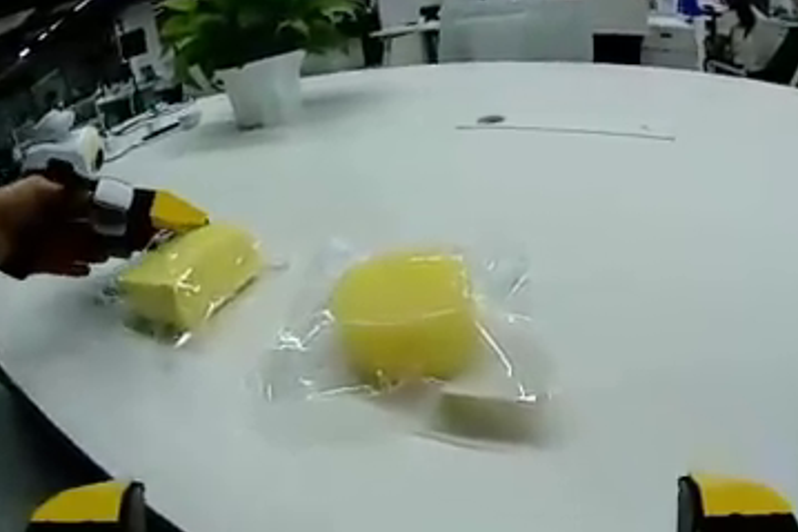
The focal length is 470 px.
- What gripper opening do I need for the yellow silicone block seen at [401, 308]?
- 68 millimeters
